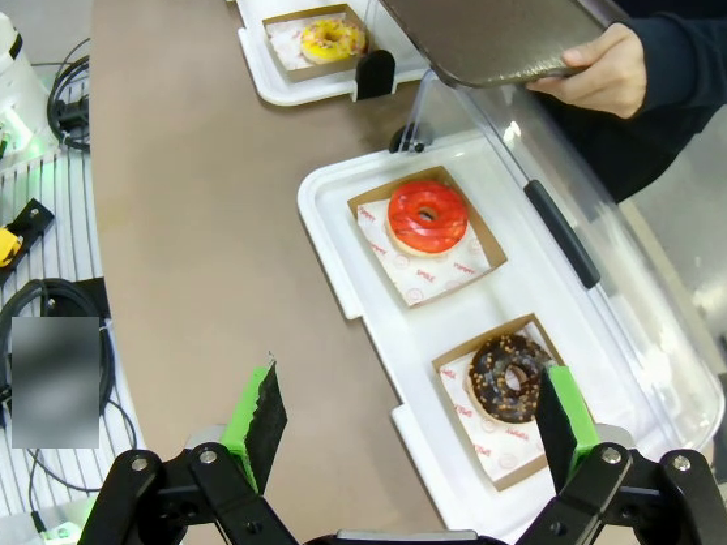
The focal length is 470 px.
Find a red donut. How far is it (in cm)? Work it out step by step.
Pixel: (427, 213)
Edges: (388, 218), (467, 218)
Apparent span = 467 − 388 = 79 px
True span ≈ 8.8 cm
Distance from the camera = focal length × true span / apparent span = 470 × 8.8 / 79 = 52.4 cm
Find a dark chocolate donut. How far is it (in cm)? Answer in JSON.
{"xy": [513, 353], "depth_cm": 45.6}
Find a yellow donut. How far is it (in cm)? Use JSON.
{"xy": [328, 39], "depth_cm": 64.1}
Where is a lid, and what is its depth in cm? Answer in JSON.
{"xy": [621, 282], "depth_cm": 34.3}
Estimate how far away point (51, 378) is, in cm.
50.7
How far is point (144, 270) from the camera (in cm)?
47.4
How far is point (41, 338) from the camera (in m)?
0.529
